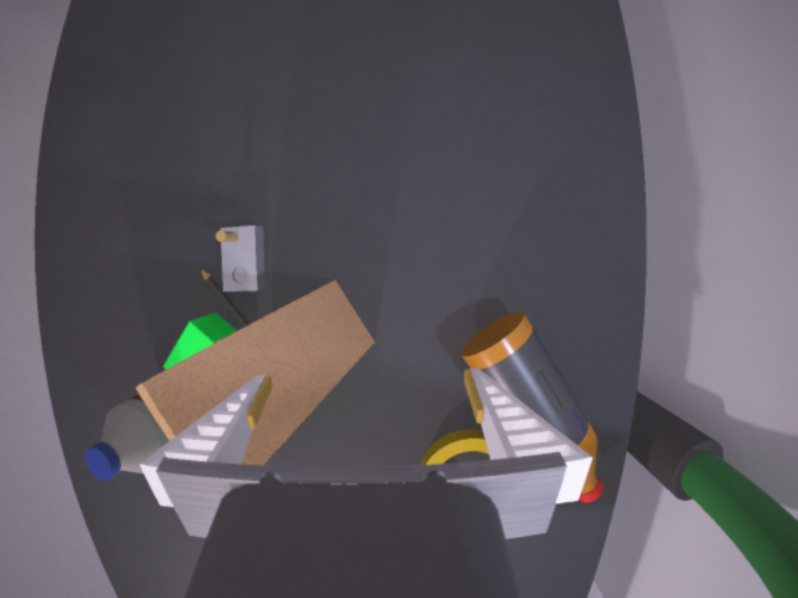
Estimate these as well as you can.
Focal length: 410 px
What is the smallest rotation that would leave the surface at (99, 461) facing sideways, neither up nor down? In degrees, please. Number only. 89
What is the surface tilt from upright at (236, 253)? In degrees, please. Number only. 90
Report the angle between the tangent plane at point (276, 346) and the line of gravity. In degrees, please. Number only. 15
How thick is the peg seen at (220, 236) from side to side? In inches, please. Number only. 0.4
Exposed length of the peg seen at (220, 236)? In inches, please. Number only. 1.2
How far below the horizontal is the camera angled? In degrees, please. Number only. 84
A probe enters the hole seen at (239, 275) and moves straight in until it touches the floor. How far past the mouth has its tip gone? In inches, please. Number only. 0.2
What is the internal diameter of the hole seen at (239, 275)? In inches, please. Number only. 0.6
